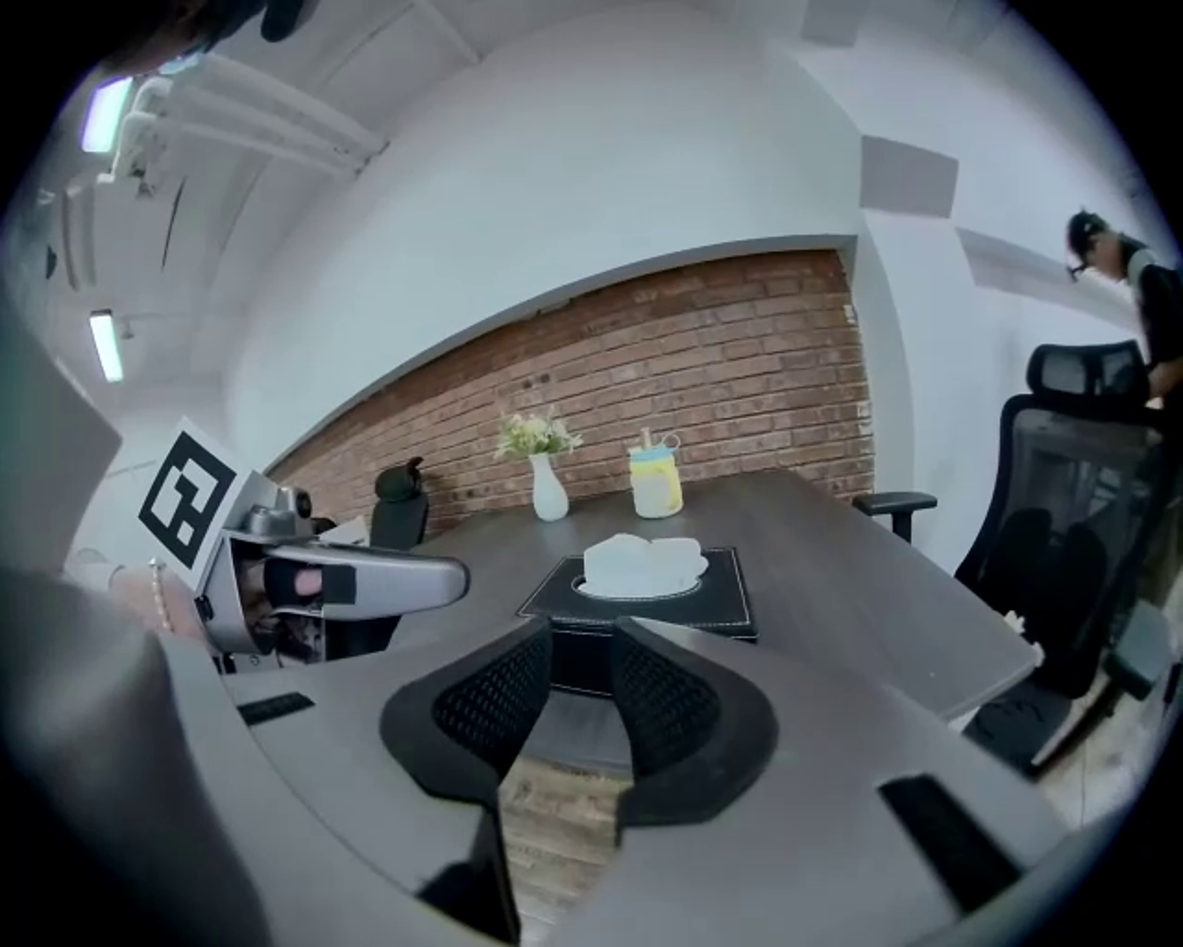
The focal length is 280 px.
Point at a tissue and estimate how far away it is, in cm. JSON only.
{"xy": [621, 566], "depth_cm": 26.7}
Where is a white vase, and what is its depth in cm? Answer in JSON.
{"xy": [551, 504], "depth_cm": 79.9}
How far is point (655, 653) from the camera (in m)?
0.078
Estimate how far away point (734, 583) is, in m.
0.222
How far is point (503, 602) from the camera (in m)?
0.442
